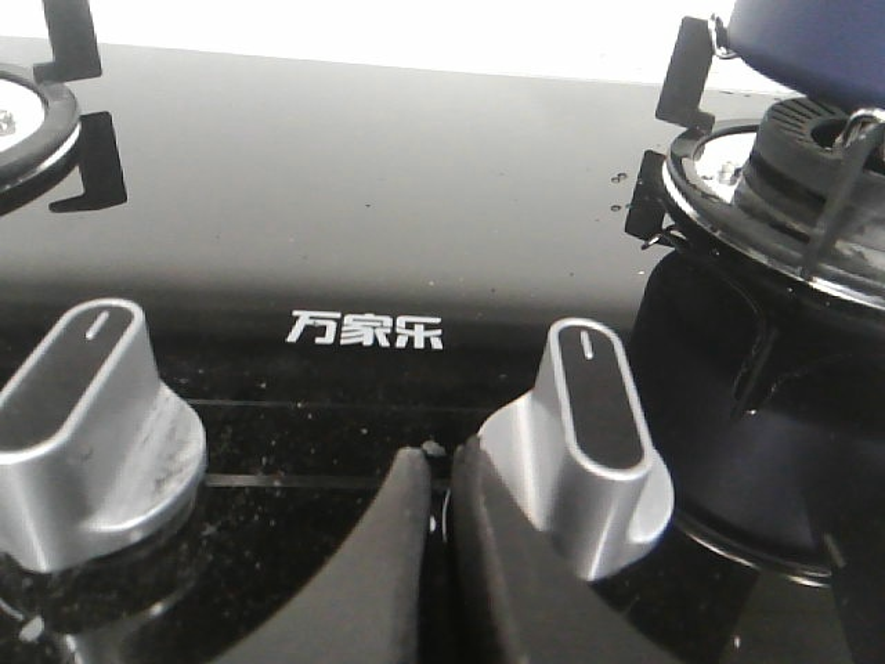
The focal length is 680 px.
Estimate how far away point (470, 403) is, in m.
0.189
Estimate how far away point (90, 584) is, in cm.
13.5
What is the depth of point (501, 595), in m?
0.068
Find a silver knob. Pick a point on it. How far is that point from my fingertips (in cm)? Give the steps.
Where the fingertips would meet: pixel (440, 498), depth: about 11.6 cm
Silver knob: pixel (103, 448), depth: about 13.3 cm
Ahead = object depth - fingertip depth = 13.3 - 11.6 = 1.7 cm
Right of the fingertips: about -6.6 cm
Down from the fingertips: about -0.5 cm
Distance = sqrt(ahead^2 + right^2 + down^2) = sqrt(1.7^2 + (-6.6)^2 + (-0.5)^2) = 6.8 cm
